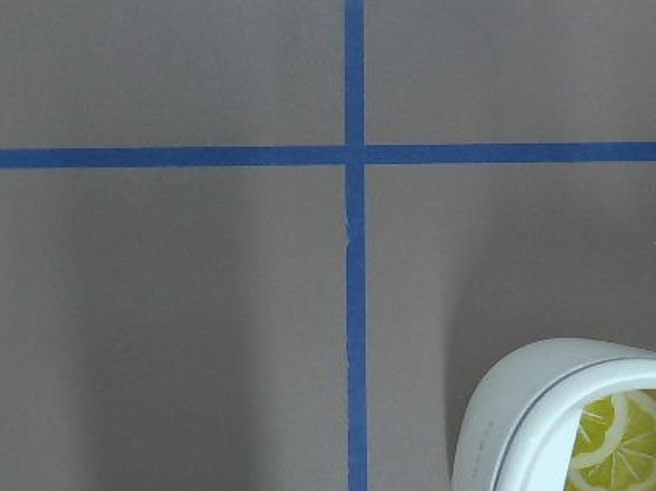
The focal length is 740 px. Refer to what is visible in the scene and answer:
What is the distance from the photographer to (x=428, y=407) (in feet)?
1.253

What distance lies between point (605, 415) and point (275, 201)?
200 millimetres

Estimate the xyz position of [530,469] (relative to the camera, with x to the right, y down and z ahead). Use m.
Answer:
(0.069, 0.076, 0.244)

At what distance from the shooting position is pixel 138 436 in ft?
1.279

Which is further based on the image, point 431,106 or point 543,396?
point 431,106

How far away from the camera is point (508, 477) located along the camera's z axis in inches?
9.68

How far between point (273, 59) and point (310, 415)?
0.611 feet

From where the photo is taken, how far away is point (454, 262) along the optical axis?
0.382 meters

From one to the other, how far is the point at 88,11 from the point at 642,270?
31.7cm

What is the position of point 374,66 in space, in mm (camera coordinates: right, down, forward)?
(24, -93, 386)

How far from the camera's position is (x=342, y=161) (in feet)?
1.268

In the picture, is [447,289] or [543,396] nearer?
[543,396]

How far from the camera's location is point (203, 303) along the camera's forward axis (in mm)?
389

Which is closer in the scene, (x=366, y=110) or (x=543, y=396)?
(x=543, y=396)

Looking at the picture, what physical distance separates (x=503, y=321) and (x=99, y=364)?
0.212m

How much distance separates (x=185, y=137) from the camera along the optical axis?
1.281 feet

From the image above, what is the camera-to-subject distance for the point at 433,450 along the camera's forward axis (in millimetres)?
381

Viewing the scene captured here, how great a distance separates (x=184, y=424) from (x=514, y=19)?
273 mm

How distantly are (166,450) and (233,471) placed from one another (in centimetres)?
3.7

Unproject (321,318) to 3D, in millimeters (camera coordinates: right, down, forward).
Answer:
(-3, 38, 386)

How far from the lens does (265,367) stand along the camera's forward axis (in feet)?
1.269
